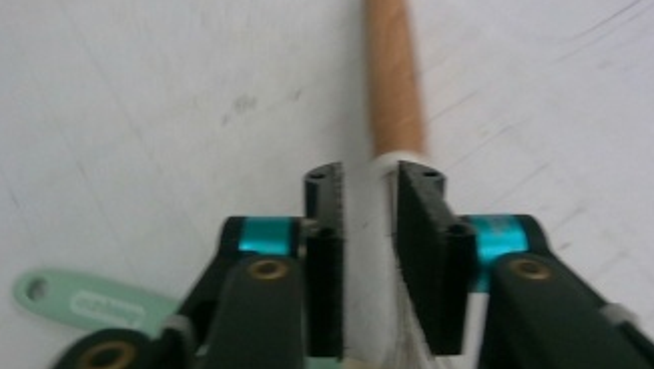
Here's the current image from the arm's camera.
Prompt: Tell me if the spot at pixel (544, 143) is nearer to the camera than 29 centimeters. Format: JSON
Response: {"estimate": true}

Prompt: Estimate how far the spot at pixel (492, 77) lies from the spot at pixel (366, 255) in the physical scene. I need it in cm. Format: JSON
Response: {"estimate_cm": 8.8}

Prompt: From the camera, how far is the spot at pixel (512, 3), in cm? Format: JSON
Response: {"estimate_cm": 18.5}

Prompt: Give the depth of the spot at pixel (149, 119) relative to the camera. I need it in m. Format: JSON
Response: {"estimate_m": 0.161}

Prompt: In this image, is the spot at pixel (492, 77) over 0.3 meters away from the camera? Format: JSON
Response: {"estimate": false}

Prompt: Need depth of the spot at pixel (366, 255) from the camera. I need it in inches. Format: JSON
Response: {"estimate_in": 5.7}

